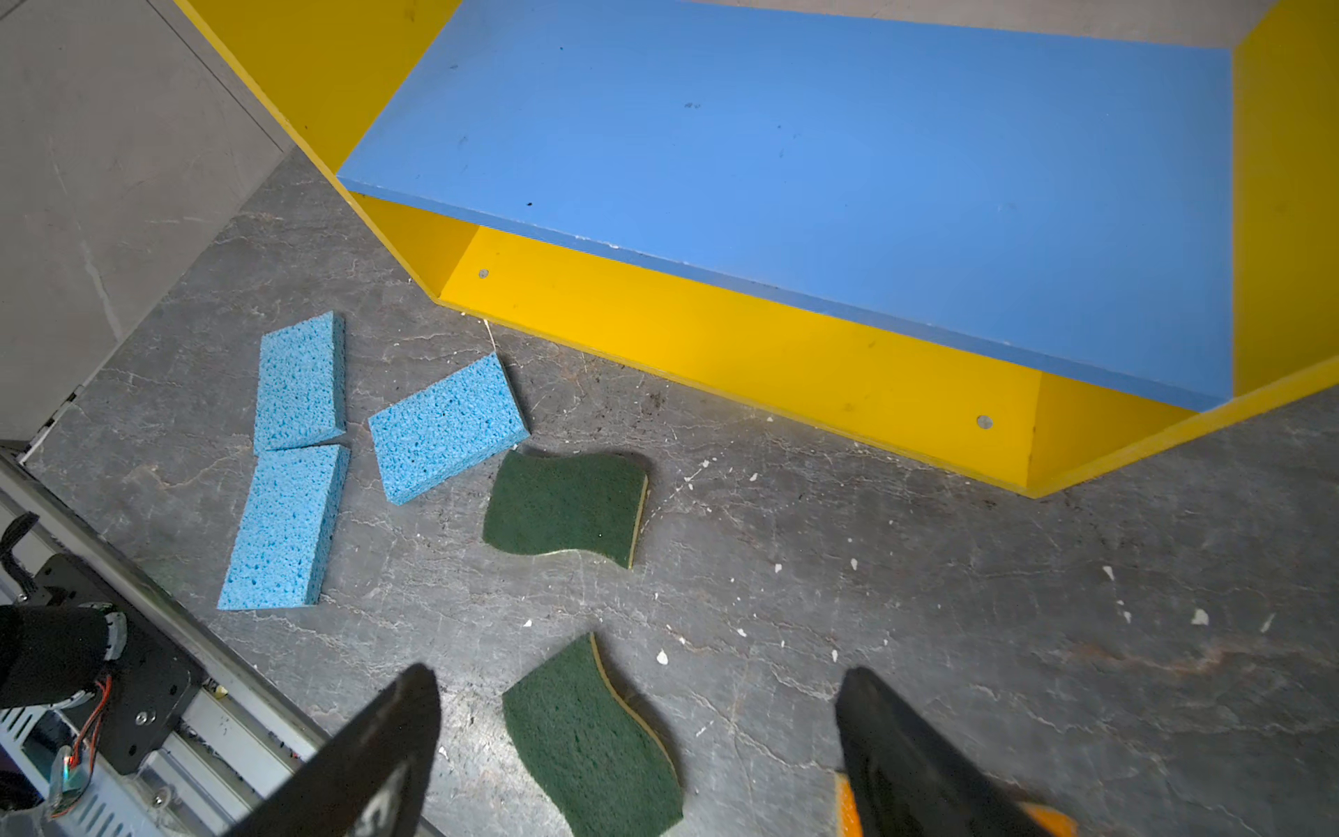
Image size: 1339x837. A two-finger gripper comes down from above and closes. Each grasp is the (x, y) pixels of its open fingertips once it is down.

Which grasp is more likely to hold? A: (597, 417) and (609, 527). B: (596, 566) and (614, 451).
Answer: B

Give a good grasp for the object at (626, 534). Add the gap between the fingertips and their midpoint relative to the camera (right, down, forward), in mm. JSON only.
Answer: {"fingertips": [[558, 572], [580, 446]], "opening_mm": 90, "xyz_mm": [-57, 61, 355]}

